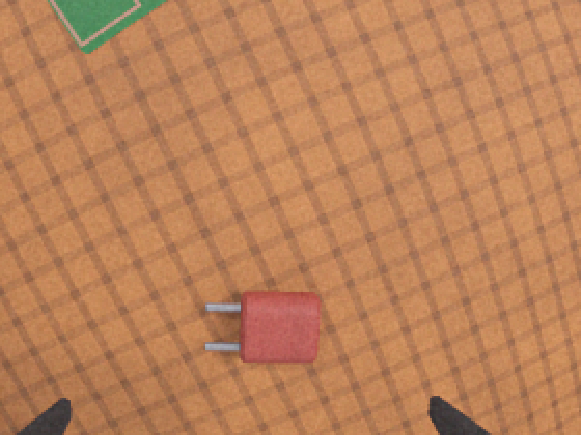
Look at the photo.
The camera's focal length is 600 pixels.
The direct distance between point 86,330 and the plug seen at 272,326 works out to 0.089 meters.
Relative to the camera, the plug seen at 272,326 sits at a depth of 0.258 meters.
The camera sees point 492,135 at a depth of 0.275 meters.
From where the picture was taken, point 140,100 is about 0.253 meters away.
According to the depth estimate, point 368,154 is 0.269 meters from the camera.
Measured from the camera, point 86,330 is 0.266 meters away.
